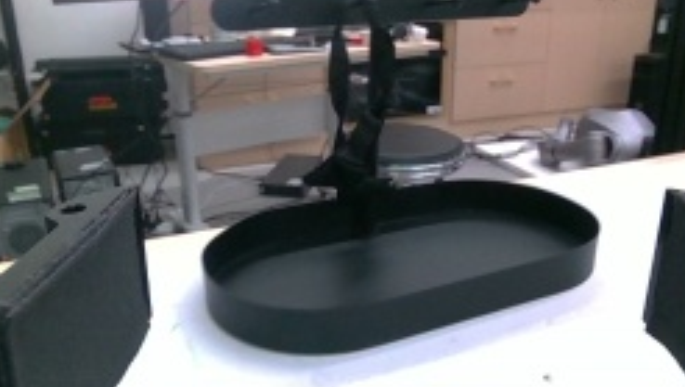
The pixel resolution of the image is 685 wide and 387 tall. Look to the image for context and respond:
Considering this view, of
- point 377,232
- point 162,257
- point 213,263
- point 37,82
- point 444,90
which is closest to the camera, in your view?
point 213,263

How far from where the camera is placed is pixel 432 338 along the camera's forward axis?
36.2cm

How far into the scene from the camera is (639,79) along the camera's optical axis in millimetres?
3266

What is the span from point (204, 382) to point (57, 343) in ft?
0.891

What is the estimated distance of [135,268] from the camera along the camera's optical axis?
3.61 inches

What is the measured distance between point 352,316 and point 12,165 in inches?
64.67

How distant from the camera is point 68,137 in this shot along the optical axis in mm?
2672

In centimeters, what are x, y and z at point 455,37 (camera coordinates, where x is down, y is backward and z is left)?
(-77.6, -300.5, -56.1)

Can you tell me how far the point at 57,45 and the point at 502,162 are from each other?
2164 mm

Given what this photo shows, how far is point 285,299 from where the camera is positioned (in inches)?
16.09

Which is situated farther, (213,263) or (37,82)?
(37,82)

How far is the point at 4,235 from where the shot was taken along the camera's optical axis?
1403mm

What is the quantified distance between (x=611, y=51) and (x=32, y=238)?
3110 mm

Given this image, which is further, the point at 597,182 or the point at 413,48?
the point at 413,48

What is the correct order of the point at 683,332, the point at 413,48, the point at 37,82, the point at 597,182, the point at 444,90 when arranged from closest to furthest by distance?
the point at 683,332 < the point at 597,182 < the point at 413,48 < the point at 37,82 < the point at 444,90

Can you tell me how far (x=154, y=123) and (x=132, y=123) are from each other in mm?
98

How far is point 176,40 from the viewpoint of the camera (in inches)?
68.05

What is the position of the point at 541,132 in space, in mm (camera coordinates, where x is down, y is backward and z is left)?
(-333, -3290, -1081)

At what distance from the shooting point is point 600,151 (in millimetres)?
2455

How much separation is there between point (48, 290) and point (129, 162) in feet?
9.412

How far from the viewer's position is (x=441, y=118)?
10.322ft

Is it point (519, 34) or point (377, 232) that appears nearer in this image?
point (377, 232)

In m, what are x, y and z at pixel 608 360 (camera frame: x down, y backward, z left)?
(0.094, -0.340, -0.149)
